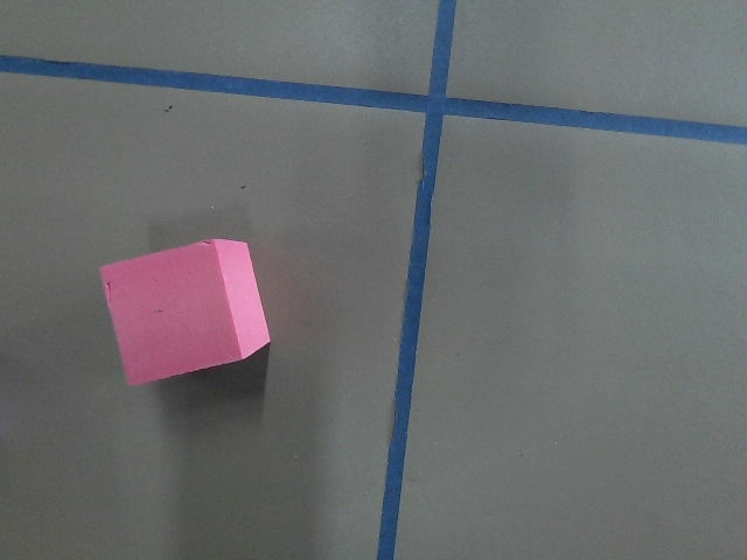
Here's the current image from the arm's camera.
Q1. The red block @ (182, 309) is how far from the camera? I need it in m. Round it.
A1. 0.27 meters

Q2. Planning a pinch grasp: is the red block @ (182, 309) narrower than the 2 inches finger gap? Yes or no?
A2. no

